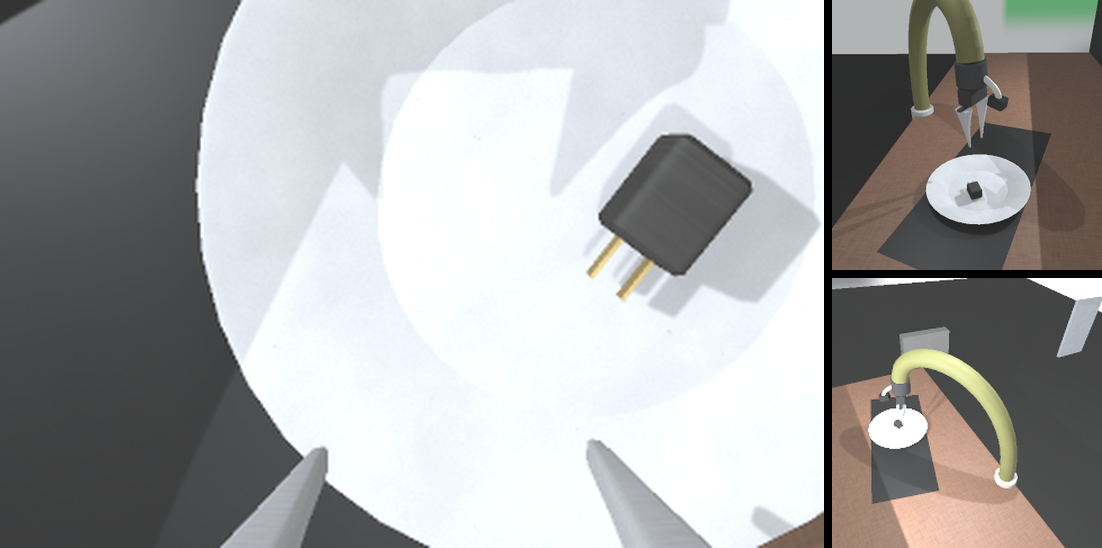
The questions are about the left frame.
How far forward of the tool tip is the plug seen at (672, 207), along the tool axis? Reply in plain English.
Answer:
Counting only the direction the gripper points, the plug seen at (672, 207) is ahead of the jaw tips by 76 millimeters.
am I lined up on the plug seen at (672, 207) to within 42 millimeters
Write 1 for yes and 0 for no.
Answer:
0
